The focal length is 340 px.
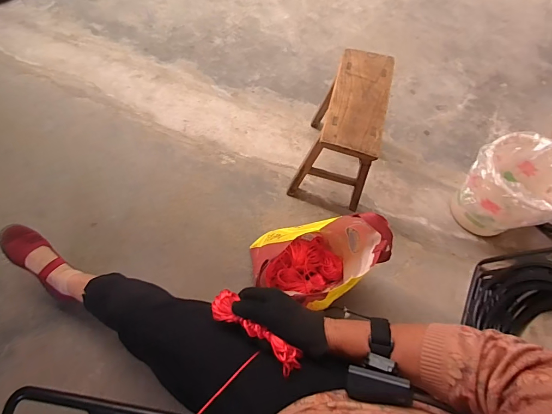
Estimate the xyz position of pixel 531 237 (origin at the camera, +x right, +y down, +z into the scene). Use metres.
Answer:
(0.744, 0.091, 1.094)

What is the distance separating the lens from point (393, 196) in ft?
3.71

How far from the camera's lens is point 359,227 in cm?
88.0

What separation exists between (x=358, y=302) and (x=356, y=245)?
17.9cm

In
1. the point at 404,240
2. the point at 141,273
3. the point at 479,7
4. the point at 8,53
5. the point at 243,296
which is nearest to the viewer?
the point at 243,296

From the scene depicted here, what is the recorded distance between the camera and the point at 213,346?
55.2 centimetres

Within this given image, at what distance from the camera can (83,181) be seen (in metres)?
1.07

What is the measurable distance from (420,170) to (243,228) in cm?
61.8

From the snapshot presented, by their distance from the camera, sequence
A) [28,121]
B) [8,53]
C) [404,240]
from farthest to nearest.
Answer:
[8,53]
[28,121]
[404,240]

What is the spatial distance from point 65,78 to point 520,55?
175.6cm

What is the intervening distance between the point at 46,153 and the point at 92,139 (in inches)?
6.62

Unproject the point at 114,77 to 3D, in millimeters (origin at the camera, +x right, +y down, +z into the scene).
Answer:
(-631, -507, 1267)

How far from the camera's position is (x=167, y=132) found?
3.847ft

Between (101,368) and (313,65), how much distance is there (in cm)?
126.0

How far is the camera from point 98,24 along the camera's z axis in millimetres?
1412

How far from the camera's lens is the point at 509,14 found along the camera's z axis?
59.06 inches

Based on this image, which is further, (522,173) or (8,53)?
(8,53)

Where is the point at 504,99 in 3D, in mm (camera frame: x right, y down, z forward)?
(818, -387, 1332)

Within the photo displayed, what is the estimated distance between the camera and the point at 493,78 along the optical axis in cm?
137.5

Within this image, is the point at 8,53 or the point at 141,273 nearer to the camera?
the point at 141,273

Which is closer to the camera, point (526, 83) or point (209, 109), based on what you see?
point (209, 109)

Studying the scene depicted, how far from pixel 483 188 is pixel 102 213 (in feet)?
3.59

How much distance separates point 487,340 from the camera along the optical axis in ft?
1.30
